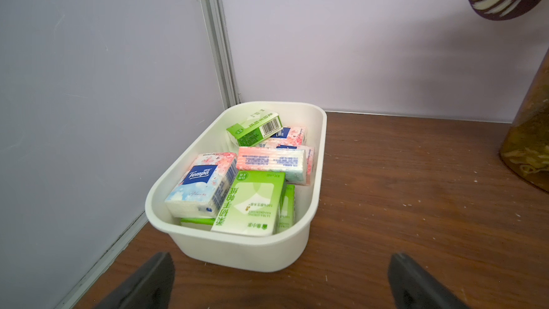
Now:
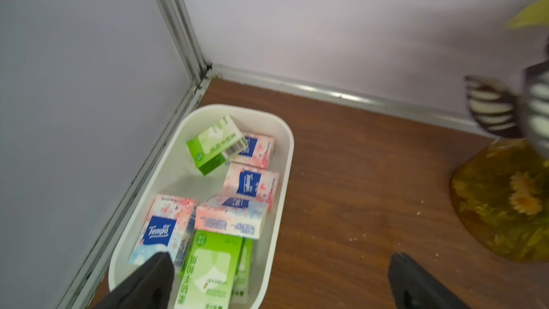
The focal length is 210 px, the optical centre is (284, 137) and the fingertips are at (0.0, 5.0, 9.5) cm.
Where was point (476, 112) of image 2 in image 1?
[483, 9]
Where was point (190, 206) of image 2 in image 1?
[231, 157]
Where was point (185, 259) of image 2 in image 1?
[225, 196]
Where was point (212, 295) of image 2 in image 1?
[255, 215]
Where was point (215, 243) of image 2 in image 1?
[257, 177]
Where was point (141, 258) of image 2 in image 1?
[179, 194]
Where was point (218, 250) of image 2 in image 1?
[260, 182]
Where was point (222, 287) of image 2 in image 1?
[266, 208]
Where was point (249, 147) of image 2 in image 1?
[283, 131]
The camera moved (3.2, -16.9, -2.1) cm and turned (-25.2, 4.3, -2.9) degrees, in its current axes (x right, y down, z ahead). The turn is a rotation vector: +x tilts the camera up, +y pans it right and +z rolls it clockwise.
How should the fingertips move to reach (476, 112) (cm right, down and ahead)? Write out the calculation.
Same point in image 1: (483, 9)
Lens distortion: small
Corrected for the turn = (483, 9) rotated by (25.2, -4.3, 2.9) degrees = (552, -138)
Parallax in y = -138 - 112 = -250 px
Pixels from centre = -138 - 137 = -275 px
Depth = (focal length × move down - pixels from centre × move ahead) / parallax = (210 × (-16.9) - (-275) × (-2.1)) / (-250) = (-3549 - 577.5) / (-250) = -4126.5 / (-250) = 16.5 cm
Right of the camera = (x - centre x) × depth / focal length = (476 - 284) × 16.5 / 210 = 15.1 cm
Down from the camera = (y - centre y) × depth / focal length = (112 - 137) × 16.5 / 210 = -2.0 cm
Offset = (right, down, depth) - fingertips = (15.1, -2.0, 16.5) - (0.0, 5.0, 9.5) = (15.1, -7.0, 7.0) cm
Would closing now pinch that exact spot? no
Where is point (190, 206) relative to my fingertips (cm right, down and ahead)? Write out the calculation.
Same point in image 1: (231, 157)
Lens distortion: small
Corrected for the turn = (231, 157) rotated by (25.2, -4.3, 2.9) degrees = (211, 57)
Parallax in y = 57 - 206 = -149 px
Pixels from centre = 57 - 137 = -80 px
Depth = (focal length × move down - pixels from centre × move ahead) / parallax = (210 × (-16.9) - (-80) × (-2.1)) / (-149) = (-3549 - 168) / (-149) = -3717 / (-149) = 24.9 cm
Right of the camera ≈ -11.3 cm
Down from the camera ≈ 7.6 cm
Offset = (right, down, depth) - fingertips = (-11.3, 7.6, 24.9) - (0.0, 5.0, 9.5) = (-11.3, 2.6, 15.4) cm
Would closing now pinch that exact spot? no
